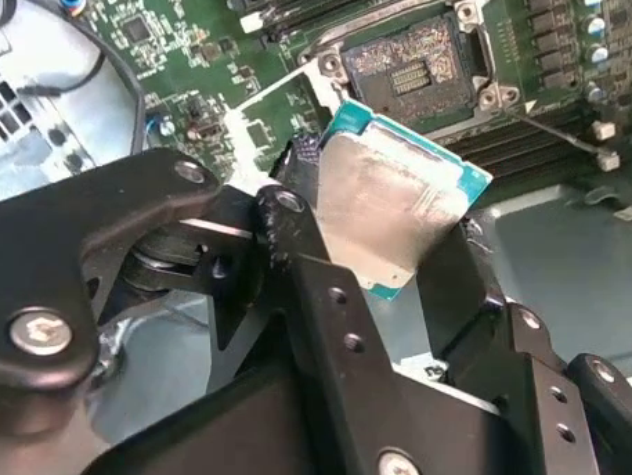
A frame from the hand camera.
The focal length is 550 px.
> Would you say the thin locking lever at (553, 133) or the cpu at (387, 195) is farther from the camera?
The thin locking lever.
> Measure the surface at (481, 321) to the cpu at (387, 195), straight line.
4.1cm.
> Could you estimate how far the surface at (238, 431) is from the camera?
6.6cm.
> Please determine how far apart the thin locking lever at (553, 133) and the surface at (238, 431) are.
28.1cm.
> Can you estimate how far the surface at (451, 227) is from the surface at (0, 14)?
27.4cm.
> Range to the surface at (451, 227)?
14.8cm.
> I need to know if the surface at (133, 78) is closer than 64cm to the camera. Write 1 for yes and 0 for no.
1
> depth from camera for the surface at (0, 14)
29.4cm.
